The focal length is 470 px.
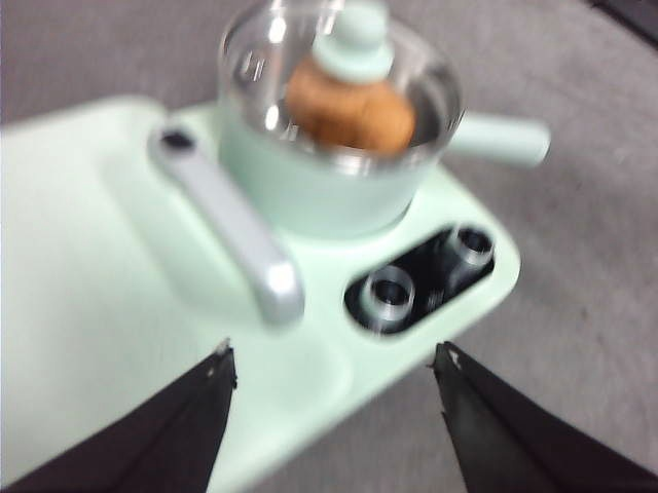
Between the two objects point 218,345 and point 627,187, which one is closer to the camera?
point 218,345

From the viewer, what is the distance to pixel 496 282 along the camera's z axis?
0.340m

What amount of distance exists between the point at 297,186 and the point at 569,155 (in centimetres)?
39.2

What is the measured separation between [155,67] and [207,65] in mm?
50

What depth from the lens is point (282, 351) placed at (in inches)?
9.73

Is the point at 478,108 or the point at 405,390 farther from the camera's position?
the point at 478,108

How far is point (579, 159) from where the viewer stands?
21.12 inches

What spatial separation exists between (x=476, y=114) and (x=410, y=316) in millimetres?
325

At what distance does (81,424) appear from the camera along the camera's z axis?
210mm

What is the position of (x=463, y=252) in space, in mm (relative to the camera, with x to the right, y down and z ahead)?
(88, 4, 327)

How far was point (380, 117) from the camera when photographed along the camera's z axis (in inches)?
11.90

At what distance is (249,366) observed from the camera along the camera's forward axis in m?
0.240

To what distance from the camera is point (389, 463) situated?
0.314 m

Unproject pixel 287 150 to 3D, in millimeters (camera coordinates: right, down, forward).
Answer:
(-27, -54, 259)

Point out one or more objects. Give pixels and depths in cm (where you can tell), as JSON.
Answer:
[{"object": "potato", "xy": [350, 108], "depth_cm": 29.7}, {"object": "clear lid", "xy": [339, 86]}]

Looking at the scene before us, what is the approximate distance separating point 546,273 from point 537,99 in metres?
0.262

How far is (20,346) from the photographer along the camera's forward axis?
0.221m

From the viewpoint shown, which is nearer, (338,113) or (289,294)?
(289,294)
